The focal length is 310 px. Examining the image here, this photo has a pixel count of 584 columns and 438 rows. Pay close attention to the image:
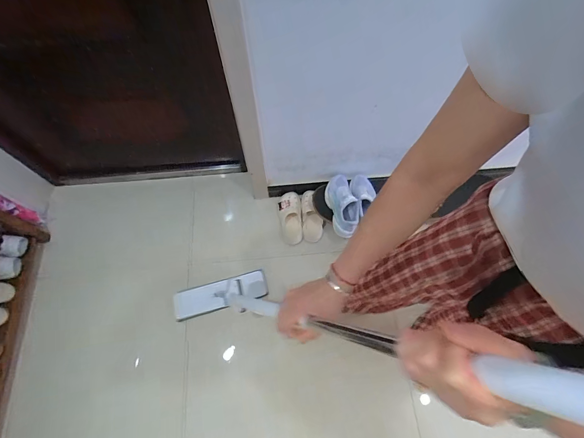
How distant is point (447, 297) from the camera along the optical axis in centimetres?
60.6

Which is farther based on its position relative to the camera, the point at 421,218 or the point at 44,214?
the point at 44,214

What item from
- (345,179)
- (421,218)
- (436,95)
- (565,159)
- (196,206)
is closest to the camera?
(565,159)

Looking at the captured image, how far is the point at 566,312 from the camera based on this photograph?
12.61 inches

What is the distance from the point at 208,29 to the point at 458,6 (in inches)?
25.74

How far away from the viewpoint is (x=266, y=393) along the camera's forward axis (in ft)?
3.655

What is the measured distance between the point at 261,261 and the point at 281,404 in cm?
51.5

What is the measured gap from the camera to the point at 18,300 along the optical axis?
3.686ft

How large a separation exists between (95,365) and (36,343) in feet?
0.699

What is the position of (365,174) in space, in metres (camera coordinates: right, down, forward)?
(0.301, -0.182, 1.266)

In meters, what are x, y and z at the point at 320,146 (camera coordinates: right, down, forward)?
(0.101, -0.253, 1.088)

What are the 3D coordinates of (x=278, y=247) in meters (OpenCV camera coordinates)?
(-0.055, 0.116, 1.247)

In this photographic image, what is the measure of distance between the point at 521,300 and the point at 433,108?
0.830m

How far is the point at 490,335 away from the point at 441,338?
0.036m

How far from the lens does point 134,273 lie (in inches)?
51.05

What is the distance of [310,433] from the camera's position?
1.054 m

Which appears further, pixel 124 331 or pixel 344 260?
pixel 124 331

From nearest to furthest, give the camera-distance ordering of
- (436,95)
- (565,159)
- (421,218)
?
(565,159) < (421,218) < (436,95)

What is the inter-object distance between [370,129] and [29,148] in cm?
125.0

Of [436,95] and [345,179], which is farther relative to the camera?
[345,179]

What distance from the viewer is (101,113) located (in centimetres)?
107.6

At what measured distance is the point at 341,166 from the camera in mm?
1199

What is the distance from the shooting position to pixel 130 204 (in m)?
1.387
